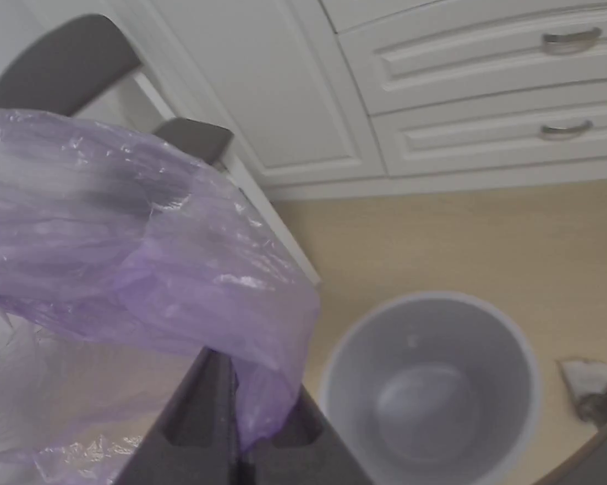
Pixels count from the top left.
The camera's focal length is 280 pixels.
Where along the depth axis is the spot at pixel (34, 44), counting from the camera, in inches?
The distance from the camera to the spot at pixel (34, 44) is 14.0 in.

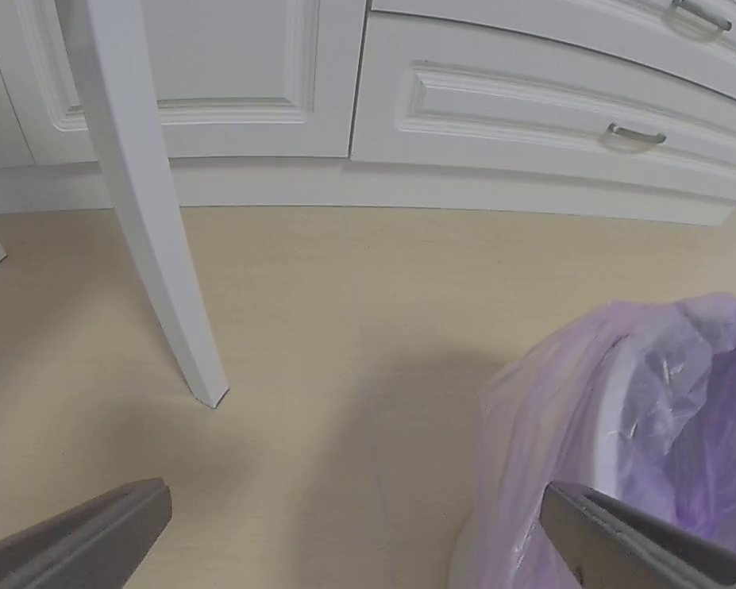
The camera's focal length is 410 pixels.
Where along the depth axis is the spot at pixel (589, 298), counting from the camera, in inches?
The distance from the camera to the spot at pixel (589, 298) is 20.6 in.

